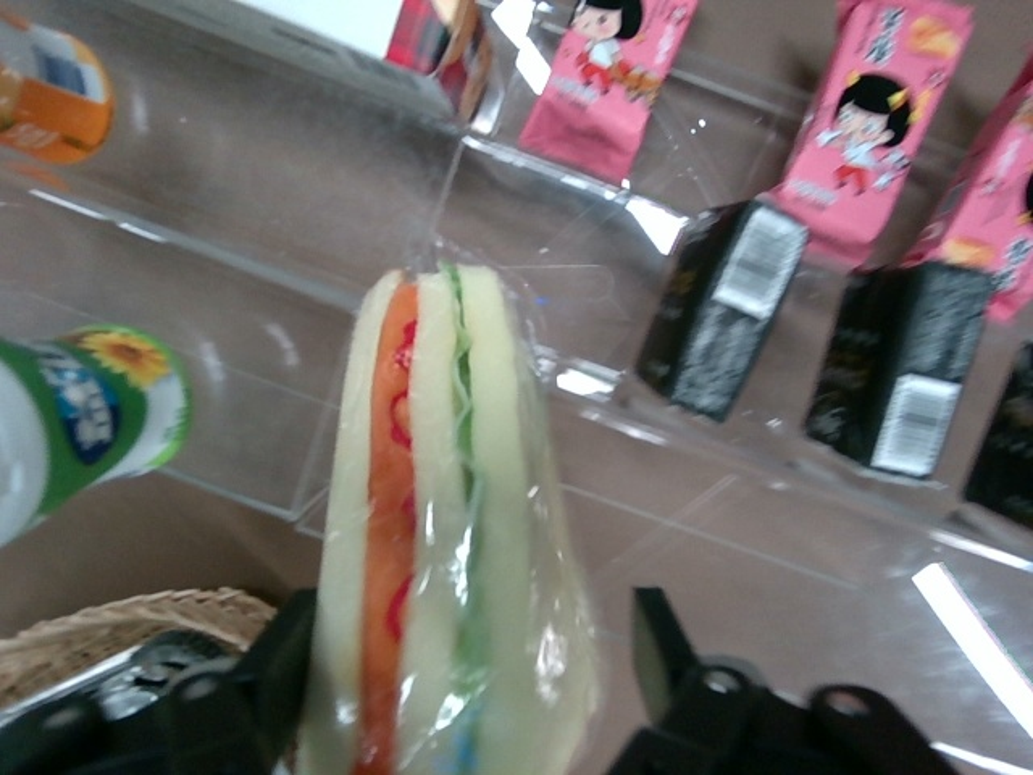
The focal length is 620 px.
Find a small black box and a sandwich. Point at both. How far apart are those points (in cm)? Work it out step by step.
Small black box: at (740, 254), depth ~ 20.2 cm
Sandwich: at (454, 649), depth ~ 12.6 cm
Offset in the image plane ~ 12.8 cm
Depth offset = 20.2 - 12.6 = 7.6 cm
Distance = sqrt(offset in the image plane**2 + depth offset**2) = sqrt(12.8**2 + 7.6**2) = 14.9 cm
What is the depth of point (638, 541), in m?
0.366
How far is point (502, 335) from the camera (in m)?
0.159
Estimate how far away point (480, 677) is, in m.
0.125
